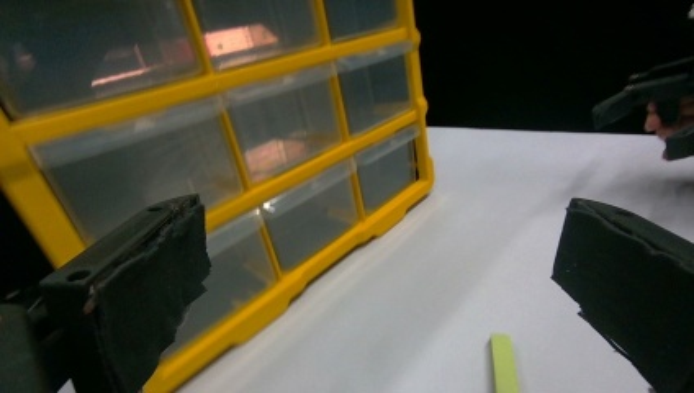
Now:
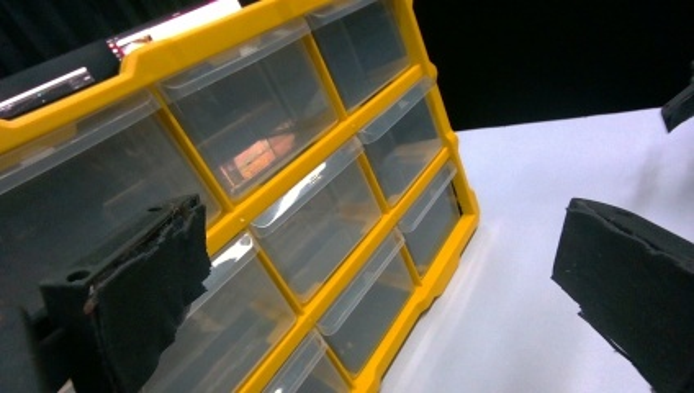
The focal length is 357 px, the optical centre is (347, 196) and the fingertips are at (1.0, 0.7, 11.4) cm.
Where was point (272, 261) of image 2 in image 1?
[233, 127]
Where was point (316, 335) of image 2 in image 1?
[257, 214]
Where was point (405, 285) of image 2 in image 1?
[348, 219]
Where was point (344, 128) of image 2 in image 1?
[325, 51]
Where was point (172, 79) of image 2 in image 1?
out of view
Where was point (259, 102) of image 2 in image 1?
out of view
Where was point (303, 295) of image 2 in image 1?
[253, 175]
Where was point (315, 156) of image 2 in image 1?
[294, 62]
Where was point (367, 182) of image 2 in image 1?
[334, 107]
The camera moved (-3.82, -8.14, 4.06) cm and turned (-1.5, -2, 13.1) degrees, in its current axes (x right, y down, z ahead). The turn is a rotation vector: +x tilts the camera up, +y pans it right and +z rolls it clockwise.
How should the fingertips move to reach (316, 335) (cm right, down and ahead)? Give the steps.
In image 1: (257, 214)
Lens distortion: small
Without the rotation = (257, 214) rotated by (1.5, 2, -13.1) degrees = (275, 223)
Parallax in y = 223 - 335 = -112 px
Pixels from centre = 223 - 196 = 27 px
Depth = (focal length · move down - pixels from centre · move ahead) / parallax = (357 · (-8.14) - 27 · 4.06) / (-112) = (-2905.98 - 109.62) / (-112) = -3015.6 / (-112) = 26.9 cm
Right of the camera = (x - centre x) · depth / focal length = (316 - 347) · 26.9 / 357 = -2.3 cm
Down from the camera = (y - centre y) · depth / focal length = (335 - 196) · 26.9 / 357 = 10.5 cm
From the fingertips = (right, down, depth) - fingertips = (-2.3, 10.5, 26.9) - (1.0, 0.7, 11.4) = (-3.3, 9.8, 15.5) cm
Would closing now pinch that exact spot? no
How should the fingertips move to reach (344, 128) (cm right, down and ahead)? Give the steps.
In image 1: (325, 51)
Lens distortion: small
Without the rotation = (325, 51) rotated by (1.5, 2, -13.1) degrees = (304, 48)
Parallax in y = 48 - 128 = -80 px
Pixels from centre = 48 - 196 = -148 px
Depth = (focal length · move down - pixels from centre · move ahead) / parallax = (357 · (-8.14) - (-148) · 4.06) / (-80) = (-2905.98 - (-600.88)) / (-80) = -2305.1 / (-80) = 28.8 cm
Right of the camera = (x - centre x) · depth / focal length = (344 - 347) · 28.8 / 357 = -0.2 cm
Down from the camera = (y - centre y) · depth / focal length = (128 - 196) · 28.8 / 357 = -5.5 cm
From the fingertips = (right, down, depth) - fingertips = (-0.2, -5.5, 28.8) - (1.0, 0.7, 11.4) = (-1.2, -6.2, 17.4) cm
Would closing now pinch that exact spot? no
